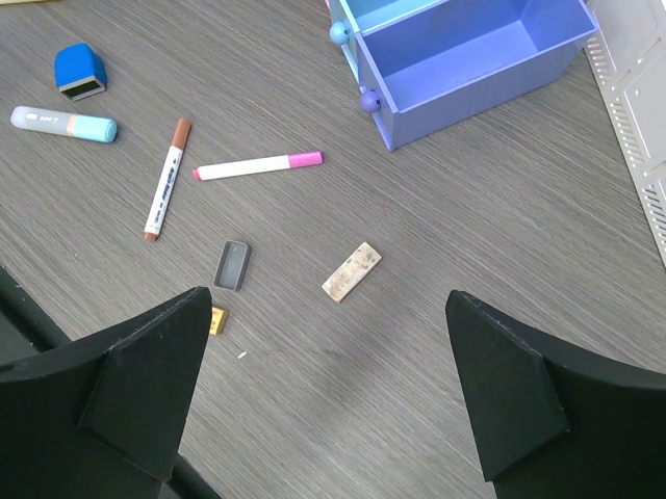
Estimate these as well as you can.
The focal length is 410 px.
the blue block located at (79, 72) est. width (centimeters): 4.8
the blue block located at (79, 72) depth from viewpoint (centimeters): 40.7
